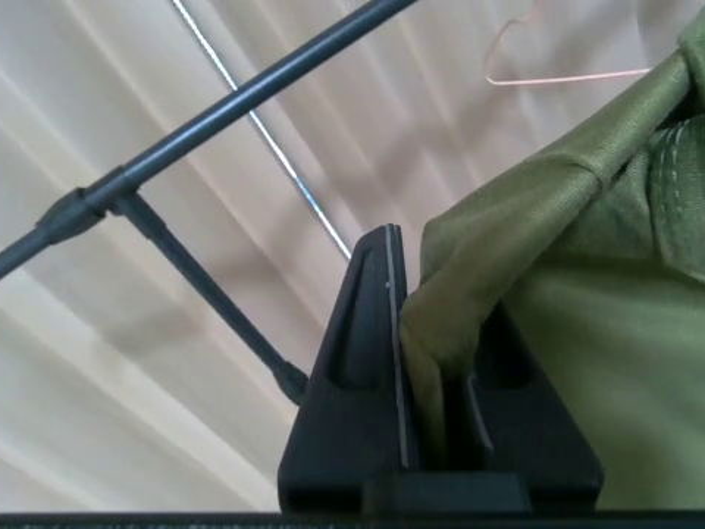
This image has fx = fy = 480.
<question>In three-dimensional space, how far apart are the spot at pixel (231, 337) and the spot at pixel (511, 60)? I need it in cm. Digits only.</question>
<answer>58.4</answer>
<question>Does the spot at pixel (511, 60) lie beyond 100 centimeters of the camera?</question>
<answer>nope</answer>
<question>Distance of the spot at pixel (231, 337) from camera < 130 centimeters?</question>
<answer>yep</answer>
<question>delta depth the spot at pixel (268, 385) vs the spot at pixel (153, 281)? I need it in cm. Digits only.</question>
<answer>13.4</answer>
